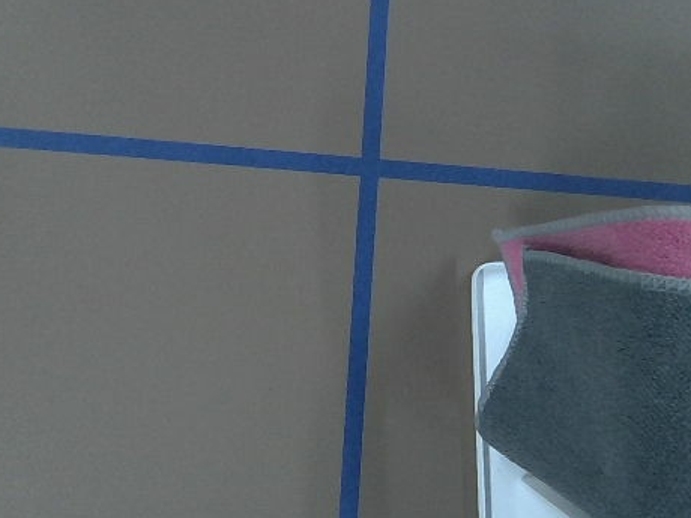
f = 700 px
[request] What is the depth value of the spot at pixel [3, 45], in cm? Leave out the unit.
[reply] 36.1
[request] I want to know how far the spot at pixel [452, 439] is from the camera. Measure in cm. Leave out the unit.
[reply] 37.7
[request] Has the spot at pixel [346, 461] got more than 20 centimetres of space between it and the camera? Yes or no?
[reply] Yes.
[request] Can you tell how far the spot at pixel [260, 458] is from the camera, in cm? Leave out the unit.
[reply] 36.7
